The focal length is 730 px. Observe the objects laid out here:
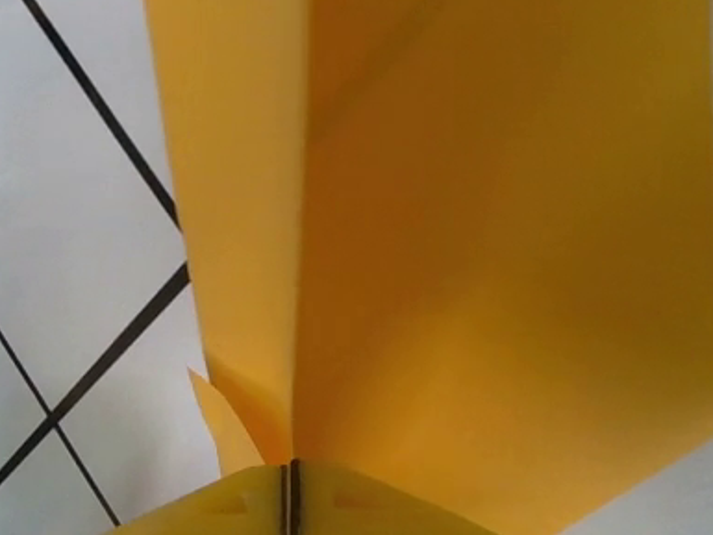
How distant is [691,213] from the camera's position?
0.300ft

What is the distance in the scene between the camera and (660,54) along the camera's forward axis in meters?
0.086

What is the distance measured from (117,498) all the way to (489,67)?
0.541 ft

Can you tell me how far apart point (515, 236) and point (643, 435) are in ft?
0.106

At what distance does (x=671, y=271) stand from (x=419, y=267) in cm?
3.3

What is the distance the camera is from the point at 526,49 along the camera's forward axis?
0.092 meters

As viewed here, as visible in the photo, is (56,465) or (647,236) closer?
(647,236)

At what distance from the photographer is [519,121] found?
9.6cm

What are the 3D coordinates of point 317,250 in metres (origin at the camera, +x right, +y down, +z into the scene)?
(-0.006, -0.003, 0.118)

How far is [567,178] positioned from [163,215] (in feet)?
0.282

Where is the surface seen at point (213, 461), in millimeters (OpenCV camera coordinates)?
(-33, 45, 169)

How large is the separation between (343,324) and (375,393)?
1.2 cm

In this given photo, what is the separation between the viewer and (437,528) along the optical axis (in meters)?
0.074

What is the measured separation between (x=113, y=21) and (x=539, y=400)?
10.4 cm

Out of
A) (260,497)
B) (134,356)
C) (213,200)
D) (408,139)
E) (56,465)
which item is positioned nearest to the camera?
(260,497)

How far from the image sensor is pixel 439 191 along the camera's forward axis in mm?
104

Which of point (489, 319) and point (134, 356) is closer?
point (489, 319)

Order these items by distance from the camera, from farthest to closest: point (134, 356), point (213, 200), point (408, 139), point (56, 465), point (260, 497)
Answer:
1. point (56, 465)
2. point (134, 356)
3. point (213, 200)
4. point (408, 139)
5. point (260, 497)

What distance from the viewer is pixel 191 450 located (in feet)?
0.569

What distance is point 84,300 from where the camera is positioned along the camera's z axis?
17.9cm

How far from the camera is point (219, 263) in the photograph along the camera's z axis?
0.140 metres

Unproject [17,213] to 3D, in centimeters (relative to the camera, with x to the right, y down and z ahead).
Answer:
(-8.9, -1.4, 18.3)

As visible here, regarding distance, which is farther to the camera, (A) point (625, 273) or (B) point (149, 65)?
(B) point (149, 65)
